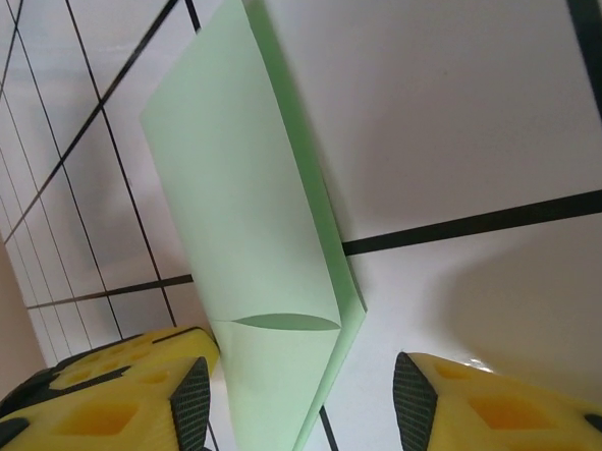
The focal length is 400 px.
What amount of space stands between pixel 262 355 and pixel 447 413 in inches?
4.10

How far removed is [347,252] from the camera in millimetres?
116

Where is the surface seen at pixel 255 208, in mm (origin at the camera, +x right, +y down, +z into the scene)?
(-16, -6, 140)

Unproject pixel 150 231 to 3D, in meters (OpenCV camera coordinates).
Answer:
(-0.078, 0.003, 0.206)

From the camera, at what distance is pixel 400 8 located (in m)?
0.087

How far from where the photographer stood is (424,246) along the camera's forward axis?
0.322 ft

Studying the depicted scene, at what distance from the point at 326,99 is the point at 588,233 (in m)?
0.066

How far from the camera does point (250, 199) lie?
0.461 ft

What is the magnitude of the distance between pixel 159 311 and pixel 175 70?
0.436 feet

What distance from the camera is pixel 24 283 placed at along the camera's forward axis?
543 mm

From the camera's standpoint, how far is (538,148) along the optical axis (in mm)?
76

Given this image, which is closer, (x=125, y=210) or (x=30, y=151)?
(x=125, y=210)

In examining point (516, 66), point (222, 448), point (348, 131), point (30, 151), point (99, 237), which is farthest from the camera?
point (30, 151)

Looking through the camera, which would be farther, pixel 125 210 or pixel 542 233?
pixel 125 210

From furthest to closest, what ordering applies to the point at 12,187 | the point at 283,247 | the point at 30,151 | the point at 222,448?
the point at 12,187 → the point at 30,151 → the point at 222,448 → the point at 283,247

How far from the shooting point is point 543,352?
8.4 cm

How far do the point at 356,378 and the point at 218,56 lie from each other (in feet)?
0.373

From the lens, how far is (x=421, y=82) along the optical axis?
8.8cm

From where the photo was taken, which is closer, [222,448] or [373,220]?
[373,220]

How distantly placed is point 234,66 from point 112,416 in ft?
0.341

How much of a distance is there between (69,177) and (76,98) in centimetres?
7.0

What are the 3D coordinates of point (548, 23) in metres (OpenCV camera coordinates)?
(0.043, -0.035, 0.070)

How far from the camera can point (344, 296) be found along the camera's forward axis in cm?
12.0
